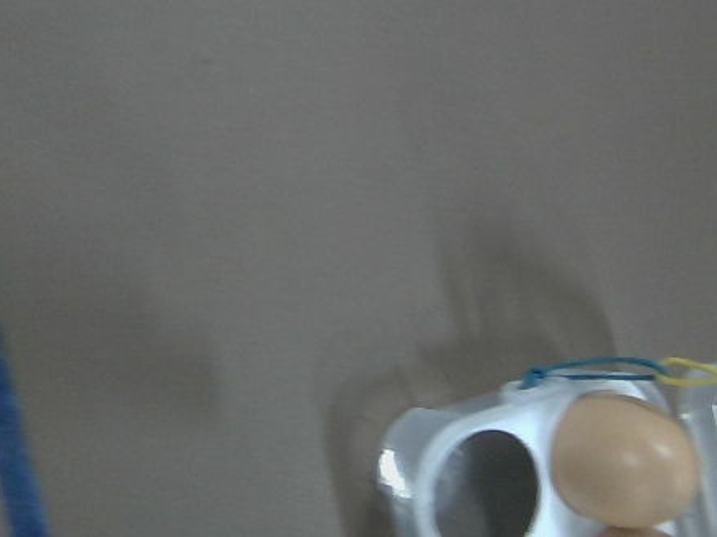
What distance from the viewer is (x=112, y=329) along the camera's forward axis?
8.91 inches

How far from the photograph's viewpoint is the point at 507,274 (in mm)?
283

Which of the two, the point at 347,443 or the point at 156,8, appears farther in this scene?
the point at 347,443

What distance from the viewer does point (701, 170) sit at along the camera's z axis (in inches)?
12.75

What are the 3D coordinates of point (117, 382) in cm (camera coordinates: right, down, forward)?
(-7.2, 3.4, 22.7)

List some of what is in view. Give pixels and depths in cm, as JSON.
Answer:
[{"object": "box", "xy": [487, 497], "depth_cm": 26.0}]

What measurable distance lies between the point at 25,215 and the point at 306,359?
0.097 metres

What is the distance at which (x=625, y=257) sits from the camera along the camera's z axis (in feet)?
1.004

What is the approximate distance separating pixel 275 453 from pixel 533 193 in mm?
136

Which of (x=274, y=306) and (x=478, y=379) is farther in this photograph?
(x=478, y=379)

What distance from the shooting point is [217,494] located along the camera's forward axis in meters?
0.239

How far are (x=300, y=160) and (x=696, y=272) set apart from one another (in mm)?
183

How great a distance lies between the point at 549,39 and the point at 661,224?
0.091 metres

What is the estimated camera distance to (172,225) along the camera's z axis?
23.3 cm

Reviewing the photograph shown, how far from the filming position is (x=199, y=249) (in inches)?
9.33

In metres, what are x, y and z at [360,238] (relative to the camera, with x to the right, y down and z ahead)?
(0.001, -0.010, 0.259)

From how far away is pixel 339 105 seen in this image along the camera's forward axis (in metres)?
0.256

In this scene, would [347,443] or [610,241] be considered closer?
[347,443]
